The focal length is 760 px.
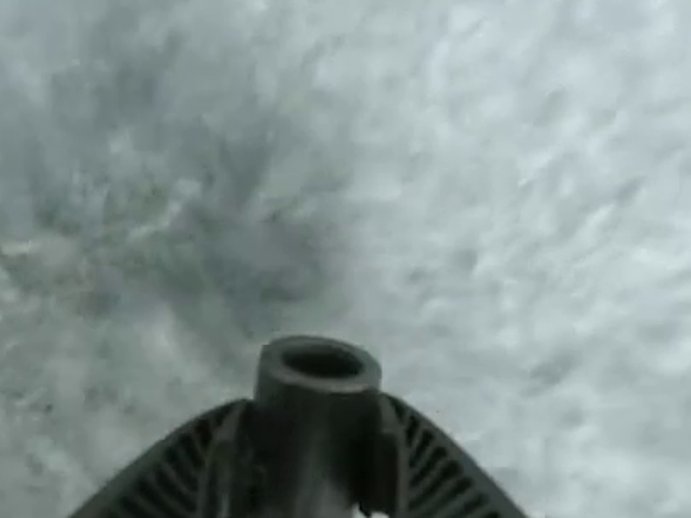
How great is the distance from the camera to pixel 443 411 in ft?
0.529

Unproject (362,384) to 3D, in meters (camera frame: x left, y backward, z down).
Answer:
(-0.003, -0.116, 0.019)

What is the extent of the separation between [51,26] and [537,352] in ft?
0.416

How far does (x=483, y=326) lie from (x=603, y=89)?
0.182ft

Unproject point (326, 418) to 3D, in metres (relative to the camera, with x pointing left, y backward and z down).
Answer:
(0.003, -0.113, 0.024)

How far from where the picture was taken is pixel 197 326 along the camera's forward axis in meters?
0.166

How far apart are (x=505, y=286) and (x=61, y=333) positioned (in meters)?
0.097

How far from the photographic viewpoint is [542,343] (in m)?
0.160

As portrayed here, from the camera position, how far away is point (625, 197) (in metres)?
0.159

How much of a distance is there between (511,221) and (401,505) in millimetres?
78

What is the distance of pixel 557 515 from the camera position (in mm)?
158

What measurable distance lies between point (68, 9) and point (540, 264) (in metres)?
0.116

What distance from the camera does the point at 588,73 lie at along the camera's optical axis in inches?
6.32

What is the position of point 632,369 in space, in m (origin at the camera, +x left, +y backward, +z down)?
(-0.059, -0.158, 0.023)

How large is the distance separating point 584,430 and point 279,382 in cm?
7.7

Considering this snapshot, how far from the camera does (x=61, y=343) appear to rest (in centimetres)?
16.9

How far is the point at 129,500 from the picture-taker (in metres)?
0.096

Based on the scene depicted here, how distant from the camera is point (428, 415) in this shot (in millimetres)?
161
